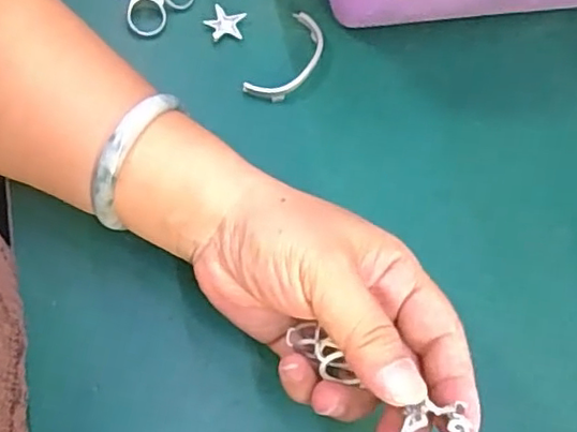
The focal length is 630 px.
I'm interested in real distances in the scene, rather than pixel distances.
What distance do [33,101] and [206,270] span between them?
108 millimetres

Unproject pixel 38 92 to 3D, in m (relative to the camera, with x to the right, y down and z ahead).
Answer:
(-0.111, -0.055, 0.267)

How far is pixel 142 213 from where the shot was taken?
0.904 ft

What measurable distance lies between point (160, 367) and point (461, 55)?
25.7 cm

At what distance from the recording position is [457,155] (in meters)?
0.378

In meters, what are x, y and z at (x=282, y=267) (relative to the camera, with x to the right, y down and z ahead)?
(-0.003, 0.019, 0.239)

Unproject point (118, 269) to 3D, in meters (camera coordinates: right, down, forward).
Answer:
(-0.086, 0.027, 0.313)

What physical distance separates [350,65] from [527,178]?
0.118 m

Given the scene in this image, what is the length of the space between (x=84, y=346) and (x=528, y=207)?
0.251 metres

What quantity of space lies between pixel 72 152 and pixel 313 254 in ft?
0.392

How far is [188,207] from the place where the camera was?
26.3 centimetres

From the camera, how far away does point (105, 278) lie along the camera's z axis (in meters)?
0.309

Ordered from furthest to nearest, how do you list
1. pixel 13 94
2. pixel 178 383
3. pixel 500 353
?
pixel 500 353 → pixel 178 383 → pixel 13 94

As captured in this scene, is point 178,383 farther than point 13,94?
Yes

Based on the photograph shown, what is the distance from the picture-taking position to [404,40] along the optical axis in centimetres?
39.7

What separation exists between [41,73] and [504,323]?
26.1cm

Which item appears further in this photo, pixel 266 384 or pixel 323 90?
pixel 323 90

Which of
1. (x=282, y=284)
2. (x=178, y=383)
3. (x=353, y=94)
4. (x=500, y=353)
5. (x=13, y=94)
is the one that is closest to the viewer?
(x=282, y=284)

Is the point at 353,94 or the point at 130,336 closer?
the point at 130,336

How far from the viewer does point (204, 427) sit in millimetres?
294

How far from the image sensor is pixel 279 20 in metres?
0.388

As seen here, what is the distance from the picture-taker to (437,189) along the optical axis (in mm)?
366

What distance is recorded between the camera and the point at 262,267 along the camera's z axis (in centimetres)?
24.4
